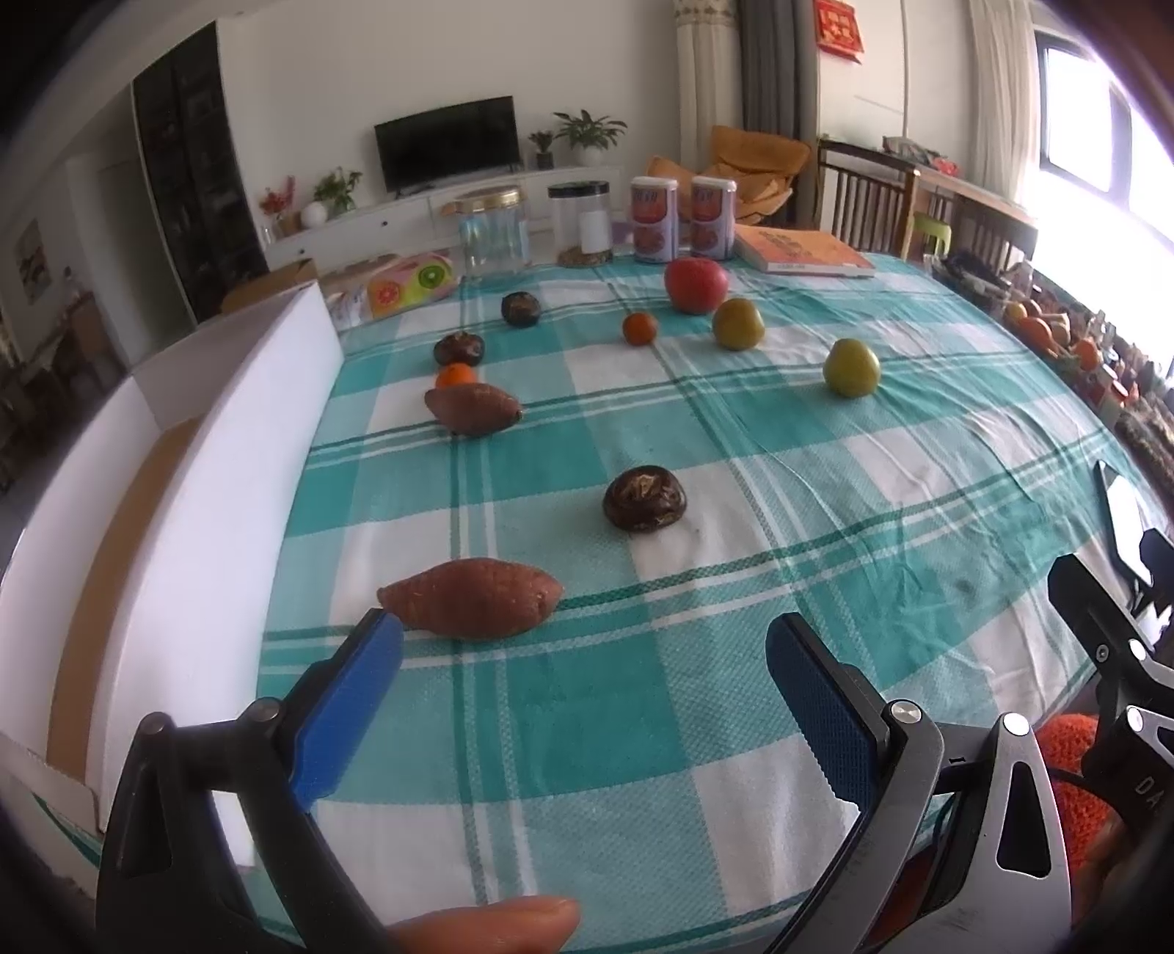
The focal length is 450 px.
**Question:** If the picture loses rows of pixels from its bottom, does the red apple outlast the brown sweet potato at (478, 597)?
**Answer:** Yes.

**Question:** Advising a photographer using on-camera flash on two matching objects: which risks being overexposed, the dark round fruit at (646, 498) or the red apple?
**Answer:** The dark round fruit.

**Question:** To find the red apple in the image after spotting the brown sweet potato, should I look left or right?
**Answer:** Right.

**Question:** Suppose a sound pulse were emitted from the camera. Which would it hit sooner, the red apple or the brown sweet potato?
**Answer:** The brown sweet potato.

